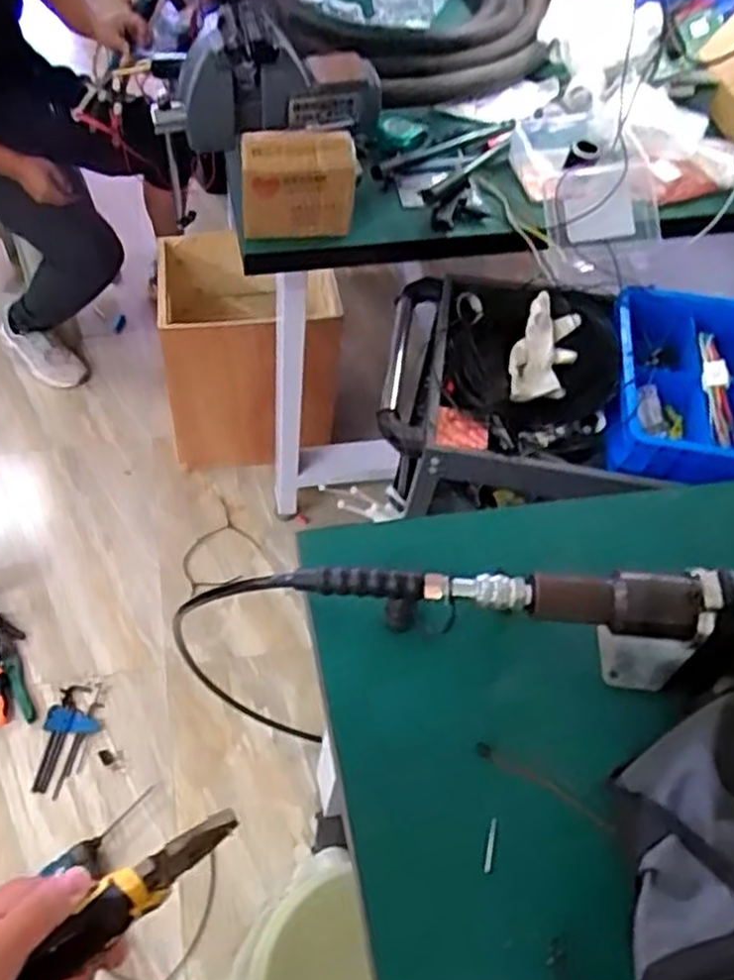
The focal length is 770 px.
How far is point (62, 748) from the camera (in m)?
1.49
